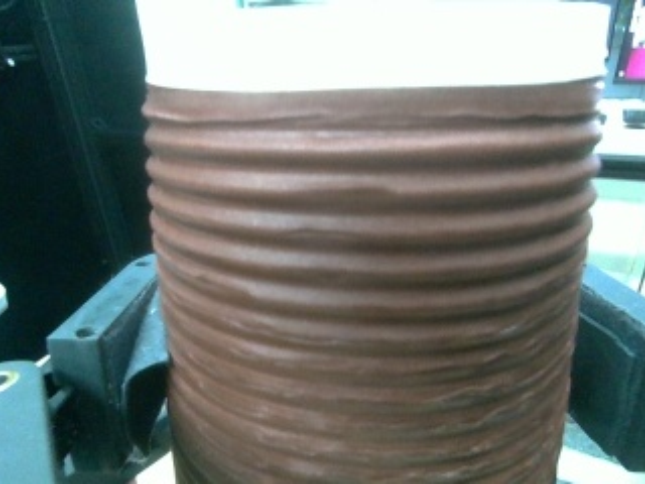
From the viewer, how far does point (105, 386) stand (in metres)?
0.07

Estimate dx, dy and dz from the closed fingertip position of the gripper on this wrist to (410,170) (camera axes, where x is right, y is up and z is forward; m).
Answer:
(0.004, 0.015, -0.062)

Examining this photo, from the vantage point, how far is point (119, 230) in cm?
140.1

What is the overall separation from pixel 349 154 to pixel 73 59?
1.50 metres

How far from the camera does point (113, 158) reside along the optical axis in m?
1.34

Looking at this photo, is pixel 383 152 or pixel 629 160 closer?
pixel 383 152

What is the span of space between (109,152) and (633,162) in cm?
133.6

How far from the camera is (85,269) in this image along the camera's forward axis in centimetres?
144.2

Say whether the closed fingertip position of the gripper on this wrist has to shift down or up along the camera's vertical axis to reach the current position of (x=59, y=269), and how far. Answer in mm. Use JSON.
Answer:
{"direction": "down", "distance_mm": 80}

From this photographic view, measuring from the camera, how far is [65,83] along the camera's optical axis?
4.078ft

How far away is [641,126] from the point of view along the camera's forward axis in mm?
1228

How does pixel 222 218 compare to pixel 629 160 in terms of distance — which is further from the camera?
pixel 629 160

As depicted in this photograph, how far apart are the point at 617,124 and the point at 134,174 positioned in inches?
56.00

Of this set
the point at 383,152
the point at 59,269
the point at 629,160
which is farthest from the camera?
the point at 59,269

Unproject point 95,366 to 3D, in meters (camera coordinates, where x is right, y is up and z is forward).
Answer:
(-0.033, -0.018, 0.064)

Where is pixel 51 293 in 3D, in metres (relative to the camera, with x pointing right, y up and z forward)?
(-0.863, -0.163, 1.370)

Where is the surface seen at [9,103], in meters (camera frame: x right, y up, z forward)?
(-0.881, 0.388, 1.204)

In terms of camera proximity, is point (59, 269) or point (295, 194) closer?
point (295, 194)

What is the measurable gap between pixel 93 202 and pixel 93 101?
0.31m

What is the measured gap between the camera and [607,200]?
1.26 metres

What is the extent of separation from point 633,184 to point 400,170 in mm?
1440

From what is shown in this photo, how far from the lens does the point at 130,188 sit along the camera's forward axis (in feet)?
4.44

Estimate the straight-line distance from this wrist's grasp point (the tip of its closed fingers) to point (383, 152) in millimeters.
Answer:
65

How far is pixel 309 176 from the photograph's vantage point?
52 mm

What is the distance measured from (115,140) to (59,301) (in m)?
0.56

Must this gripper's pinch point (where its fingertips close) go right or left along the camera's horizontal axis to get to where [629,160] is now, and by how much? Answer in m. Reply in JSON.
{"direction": "right", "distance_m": 0.540}

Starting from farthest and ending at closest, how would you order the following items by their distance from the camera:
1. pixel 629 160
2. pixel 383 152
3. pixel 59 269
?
pixel 59 269 → pixel 629 160 → pixel 383 152
